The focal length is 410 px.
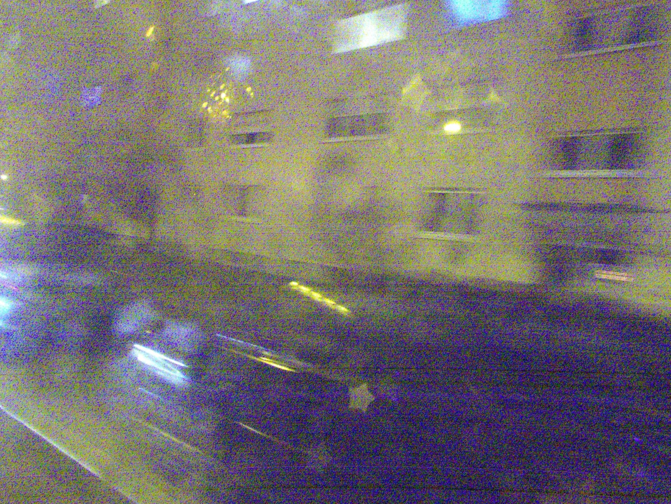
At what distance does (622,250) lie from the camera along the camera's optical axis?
30.5ft

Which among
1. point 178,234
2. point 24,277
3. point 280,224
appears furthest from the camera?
point 178,234

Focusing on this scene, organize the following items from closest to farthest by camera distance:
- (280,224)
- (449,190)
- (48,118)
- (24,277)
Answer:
(24,277), (449,190), (280,224), (48,118)

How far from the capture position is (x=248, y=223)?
52.6 ft

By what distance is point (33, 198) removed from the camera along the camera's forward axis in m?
24.4

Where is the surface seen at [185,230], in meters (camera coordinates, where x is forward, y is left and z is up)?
(18.22, 6.54, 0.89)

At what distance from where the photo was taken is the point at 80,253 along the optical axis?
213 inches

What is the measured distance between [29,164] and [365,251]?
72.7 feet

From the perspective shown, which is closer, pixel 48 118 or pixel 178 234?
pixel 178 234

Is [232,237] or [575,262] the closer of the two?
[575,262]

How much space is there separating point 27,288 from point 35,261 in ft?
1.01

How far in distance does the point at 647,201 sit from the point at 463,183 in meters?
4.04

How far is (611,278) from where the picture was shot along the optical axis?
9.40 metres

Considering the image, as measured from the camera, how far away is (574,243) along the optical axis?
9.88 meters

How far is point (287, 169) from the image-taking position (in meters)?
14.8

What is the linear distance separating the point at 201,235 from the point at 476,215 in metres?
11.4

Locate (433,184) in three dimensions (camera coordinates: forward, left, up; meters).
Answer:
(11.45, -2.74, 1.81)

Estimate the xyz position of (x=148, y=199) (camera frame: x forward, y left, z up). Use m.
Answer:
(13.81, 6.13, 1.66)

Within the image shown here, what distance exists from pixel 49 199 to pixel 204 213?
45.2ft

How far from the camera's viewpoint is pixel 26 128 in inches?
941

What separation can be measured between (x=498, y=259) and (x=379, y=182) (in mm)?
4172

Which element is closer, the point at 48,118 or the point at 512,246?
the point at 512,246

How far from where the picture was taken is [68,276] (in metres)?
4.86
